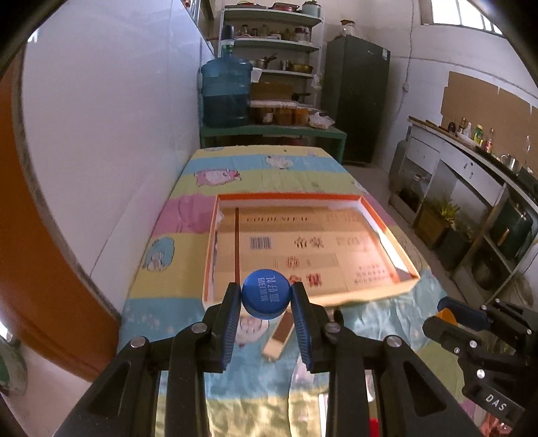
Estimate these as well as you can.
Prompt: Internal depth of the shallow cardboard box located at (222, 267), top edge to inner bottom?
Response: 1.0 in

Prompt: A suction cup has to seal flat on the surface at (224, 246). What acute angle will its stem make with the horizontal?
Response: 86 degrees

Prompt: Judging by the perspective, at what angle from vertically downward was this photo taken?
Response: 54 degrees

